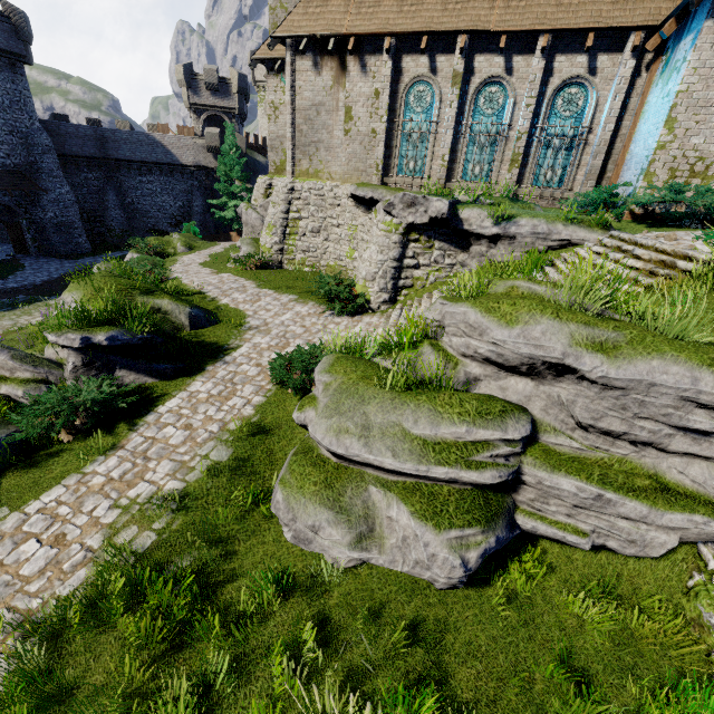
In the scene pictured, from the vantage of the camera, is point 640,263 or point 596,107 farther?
point 596,107

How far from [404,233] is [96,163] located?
3798 cm

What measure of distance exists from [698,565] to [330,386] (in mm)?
6236

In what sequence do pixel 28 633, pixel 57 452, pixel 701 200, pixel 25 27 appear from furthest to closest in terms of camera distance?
pixel 25 27 → pixel 701 200 → pixel 57 452 → pixel 28 633

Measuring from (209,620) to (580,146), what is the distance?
19.0 m

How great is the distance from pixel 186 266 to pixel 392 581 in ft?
68.7

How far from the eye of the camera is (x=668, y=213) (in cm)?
1120

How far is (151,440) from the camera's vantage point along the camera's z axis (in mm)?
7387

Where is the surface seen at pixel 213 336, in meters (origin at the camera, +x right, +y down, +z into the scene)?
(-4.56, -0.66, 11.36)

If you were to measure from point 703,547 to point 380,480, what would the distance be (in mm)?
4984

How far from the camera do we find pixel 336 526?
15.5ft

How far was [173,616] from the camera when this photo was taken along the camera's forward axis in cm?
488

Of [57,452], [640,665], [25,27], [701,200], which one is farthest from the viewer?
[25,27]

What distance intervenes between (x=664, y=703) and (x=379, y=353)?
233 inches

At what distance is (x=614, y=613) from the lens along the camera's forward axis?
5.08 metres

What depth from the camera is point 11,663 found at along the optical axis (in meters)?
4.21

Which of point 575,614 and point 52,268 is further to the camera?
point 52,268

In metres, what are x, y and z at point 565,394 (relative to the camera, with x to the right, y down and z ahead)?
(3.11, 0.56, 5.34)

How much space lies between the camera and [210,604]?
5.12 metres

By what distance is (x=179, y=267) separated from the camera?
20875mm

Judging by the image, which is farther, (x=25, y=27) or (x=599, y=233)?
(x=25, y=27)

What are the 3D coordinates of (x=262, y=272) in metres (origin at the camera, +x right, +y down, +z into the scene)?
(-4.69, -4.19, 17.75)

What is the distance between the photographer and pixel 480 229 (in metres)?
12.5
